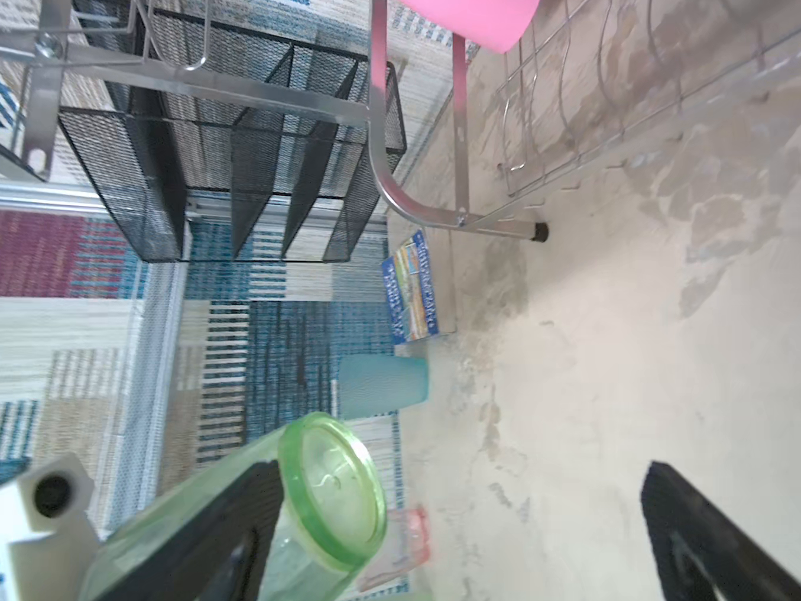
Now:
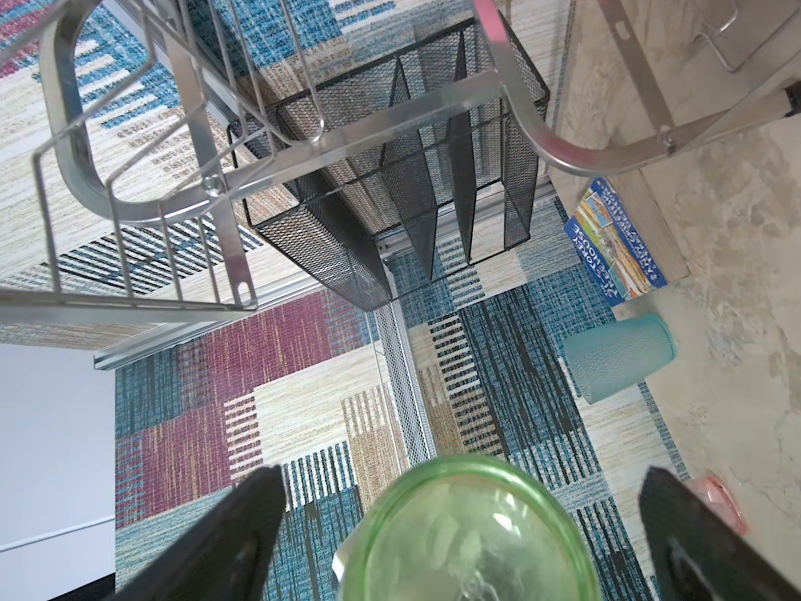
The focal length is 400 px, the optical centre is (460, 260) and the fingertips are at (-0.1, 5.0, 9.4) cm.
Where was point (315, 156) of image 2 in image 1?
[172, 80]
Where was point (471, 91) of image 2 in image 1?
[345, 111]
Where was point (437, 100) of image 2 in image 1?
[313, 101]
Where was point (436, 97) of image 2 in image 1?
[313, 99]
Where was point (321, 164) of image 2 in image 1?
[166, 88]
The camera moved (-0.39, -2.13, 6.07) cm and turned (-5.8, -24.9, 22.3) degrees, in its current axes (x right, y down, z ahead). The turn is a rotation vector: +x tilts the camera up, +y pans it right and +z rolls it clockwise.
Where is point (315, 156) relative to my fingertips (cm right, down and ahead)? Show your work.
In image 1: (172, 80)
Lens distortion: small, but non-square pixels can throw off triangulation
Estimated depth ≈ 22.6 cm
Right of the camera ≈ -8.2 cm
Down from the camera ≈ -5.5 cm
From the fingertips = (right, down, depth) - fingertips = (-8.2, -5.5, 22.6) - (-0.1, 5.0, 9.4) = (-8.1, -10.5, 13.2) cm
Between the fingers? no
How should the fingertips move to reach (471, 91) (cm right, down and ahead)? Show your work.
In image 1: (345, 111)
Lens distortion: small, but non-square pixels can throw off triangulation
Estimated depth ≈ 23.2 cm
Right of the camera ≈ 0.6 cm
Down from the camera ≈ -9.2 cm
From the fingertips = (right, down, depth) - fingertips = (0.6, -9.2, 23.2) - (-0.1, 5.0, 9.4) = (0.7, -14.2, 13.8) cm
Between the fingers? no
